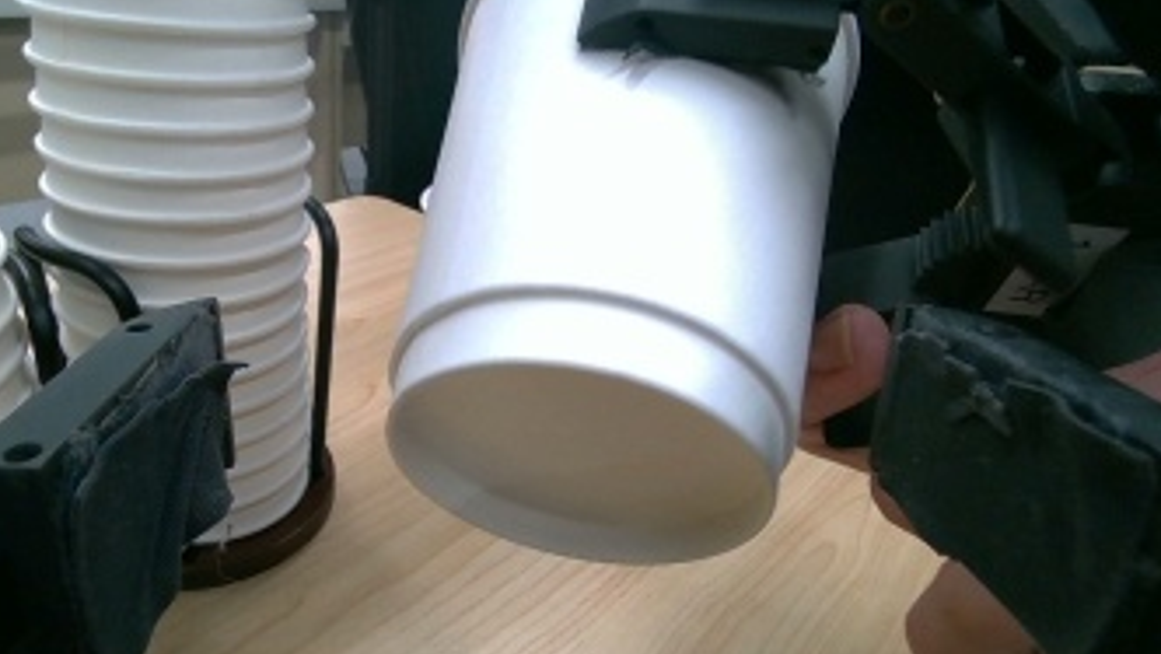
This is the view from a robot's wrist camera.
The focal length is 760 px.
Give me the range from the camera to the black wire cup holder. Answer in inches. Close to 11.0 inches.
